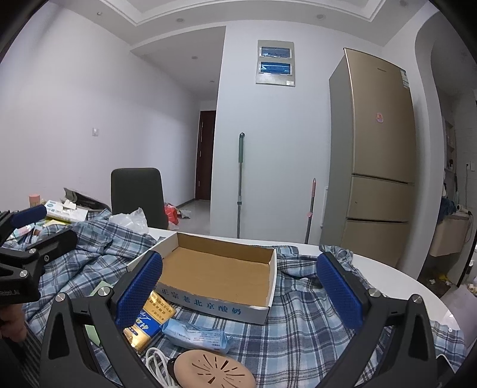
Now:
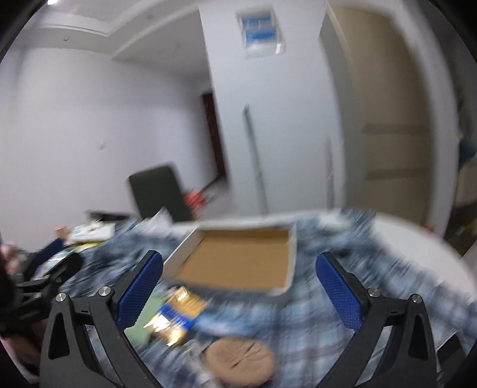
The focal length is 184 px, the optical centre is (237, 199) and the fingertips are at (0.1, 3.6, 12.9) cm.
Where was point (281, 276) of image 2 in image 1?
[261, 294]
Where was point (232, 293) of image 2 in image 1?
[206, 303]
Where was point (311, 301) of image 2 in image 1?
[290, 323]
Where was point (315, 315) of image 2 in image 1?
[295, 337]
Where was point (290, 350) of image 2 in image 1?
[267, 371]
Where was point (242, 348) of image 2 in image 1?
[218, 362]
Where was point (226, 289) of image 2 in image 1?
[199, 299]
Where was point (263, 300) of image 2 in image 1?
[237, 316]
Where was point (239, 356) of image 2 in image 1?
[216, 370]
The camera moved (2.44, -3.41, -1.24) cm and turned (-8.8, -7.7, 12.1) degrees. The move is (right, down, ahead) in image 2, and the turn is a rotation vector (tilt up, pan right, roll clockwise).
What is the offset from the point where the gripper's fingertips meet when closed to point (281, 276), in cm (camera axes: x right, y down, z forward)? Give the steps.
In image 1: (261, 294)
Lens distortion: too large to triangulate
Depth by eye ~ 30.5 cm
Right of the camera ~ 8.0 cm
Down from the camera ~ 13.9 cm
From the fingertips = (right, down, depth) - fingertips = (8.0, 13.9, 30.5) - (0.1, 3.6, 12.9) = (7.9, 10.3, 17.6) cm
Between the fingers? no
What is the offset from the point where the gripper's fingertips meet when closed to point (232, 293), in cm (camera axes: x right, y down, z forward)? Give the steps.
In image 1: (206, 303)
Lens distortion: too large to triangulate
Depth by eye ~ 25.9 cm
Right of the camera ~ -0.7 cm
Down from the camera ~ 14.6 cm
From the fingertips = (right, down, depth) - fingertips = (-0.7, 14.6, 25.9) - (0.1, 3.6, 12.9) = (-0.8, 11.0, 13.0) cm
Between the fingers? no
